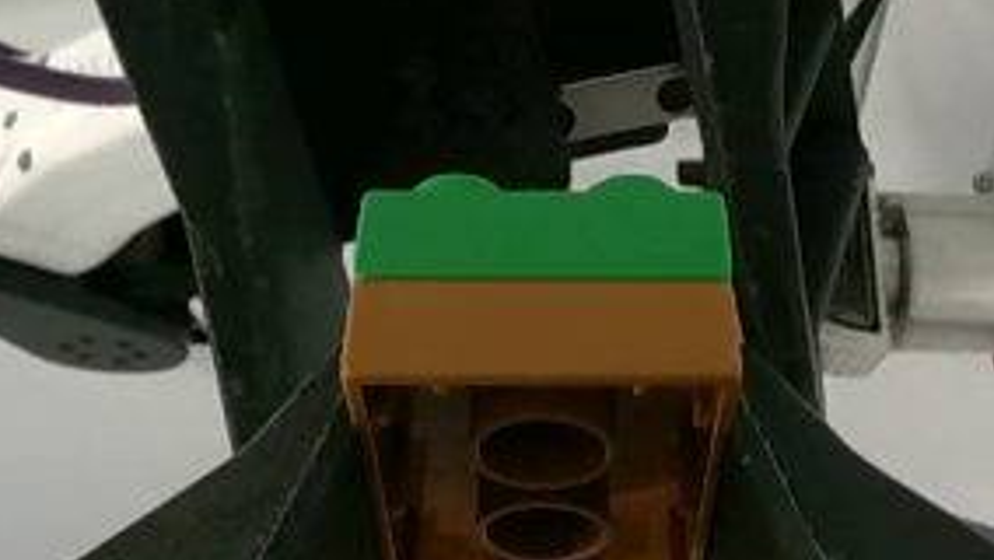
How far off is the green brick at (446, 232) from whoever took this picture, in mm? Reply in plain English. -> Seen from the camera, the green brick at (446, 232) lies at a depth of 116 millimetres.
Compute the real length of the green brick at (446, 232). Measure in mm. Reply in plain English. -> Measured end to end, the green brick at (446, 232) is approximately 31 millimetres.
